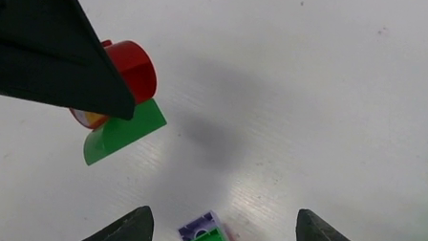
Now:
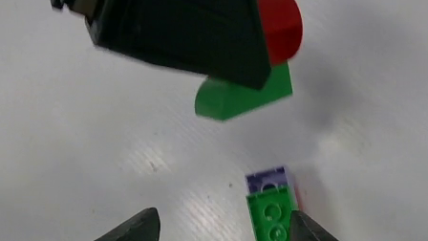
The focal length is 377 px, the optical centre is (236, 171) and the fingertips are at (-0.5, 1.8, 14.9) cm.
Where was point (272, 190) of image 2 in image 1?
[204, 235]
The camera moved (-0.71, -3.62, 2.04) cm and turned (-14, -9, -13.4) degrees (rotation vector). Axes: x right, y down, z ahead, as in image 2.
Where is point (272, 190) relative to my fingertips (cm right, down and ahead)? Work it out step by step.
Same point in image 1: (204, 235)
Lens distortion: small
Corrected for the turn = (204, 235) rotated by (14, 9, 13.4) degrees = (260, 141)
Parallax in y = 141 - 190 = -49 px
Pixels from centre = 141 - 171 = -30 px
Depth = (focal length * move down - pixels from centre * move ahead) / parallax = (377 * (-3.62) - (-30) * 2.04) / (-49) = (-1364.74 - (-61.2)) / (-49) = -1303.54 / (-49) = 26.6 cm
Right of the camera = (x - centre x) * depth / focal length = (272 - 236) * 26.6 / 377 = 2.5 cm
Down from the camera = (y - centre y) * depth / focal length = (190 - 171) * 26.6 / 377 = 1.3 cm
From the fingertips = (right, down, depth) - fingertips = (2.5, 1.3, 26.6) - (-0.5, 1.8, 14.9) = (3.0, -0.5, 11.7) cm
Between the fingers? no
